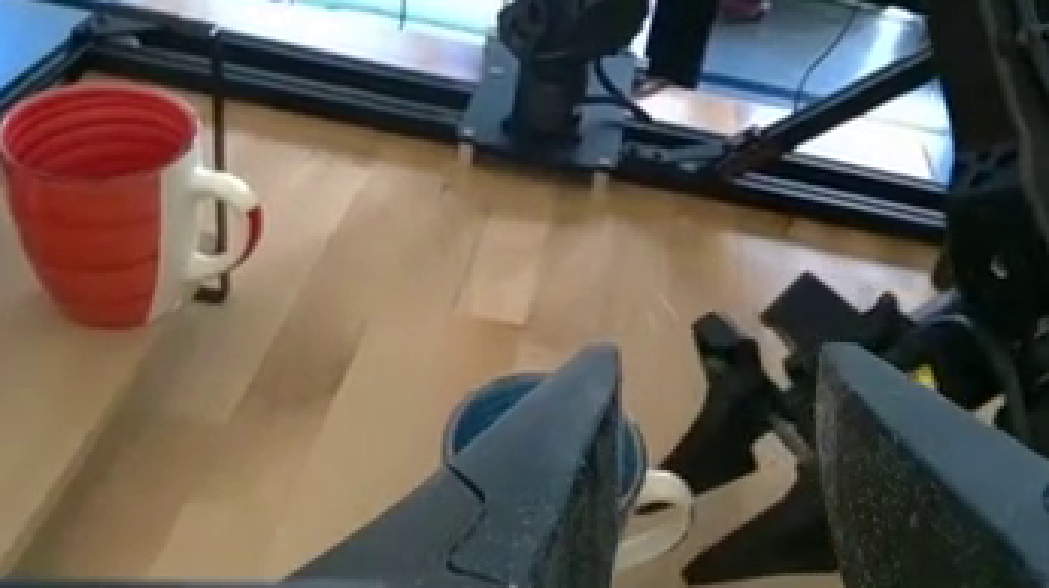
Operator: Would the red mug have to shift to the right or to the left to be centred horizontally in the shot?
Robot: right
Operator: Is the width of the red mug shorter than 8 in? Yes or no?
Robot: yes
